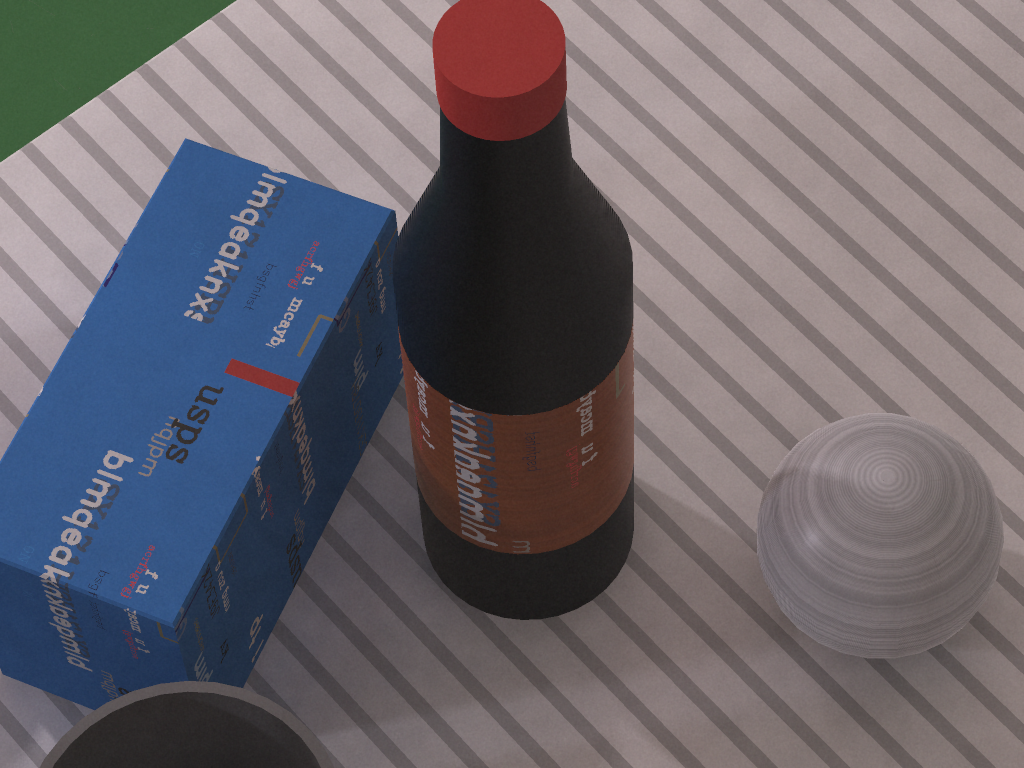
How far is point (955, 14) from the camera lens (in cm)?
103.8

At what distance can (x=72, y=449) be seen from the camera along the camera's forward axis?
878mm

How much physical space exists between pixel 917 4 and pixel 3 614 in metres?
0.349

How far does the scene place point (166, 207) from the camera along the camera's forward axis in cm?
91.6

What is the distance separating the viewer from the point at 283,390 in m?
0.885

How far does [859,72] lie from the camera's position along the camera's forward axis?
102.8cm

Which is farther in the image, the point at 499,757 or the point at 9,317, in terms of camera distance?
the point at 9,317

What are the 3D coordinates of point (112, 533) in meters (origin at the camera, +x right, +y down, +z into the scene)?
(-0.103, 0.039, 0.865)

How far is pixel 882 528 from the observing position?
877 millimetres

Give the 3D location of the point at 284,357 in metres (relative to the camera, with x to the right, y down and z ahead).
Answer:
(-0.060, -0.007, 0.890)

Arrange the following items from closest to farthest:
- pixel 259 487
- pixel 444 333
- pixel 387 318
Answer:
pixel 444 333, pixel 259 487, pixel 387 318

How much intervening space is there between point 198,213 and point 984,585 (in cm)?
23.5

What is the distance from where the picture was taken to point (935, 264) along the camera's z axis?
992 mm

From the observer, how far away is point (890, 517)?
0.877m

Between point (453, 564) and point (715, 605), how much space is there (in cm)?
7.5

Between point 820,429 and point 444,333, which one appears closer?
point 444,333

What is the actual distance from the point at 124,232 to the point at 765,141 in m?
0.195

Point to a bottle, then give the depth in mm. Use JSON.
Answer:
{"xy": [516, 330], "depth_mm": 811}
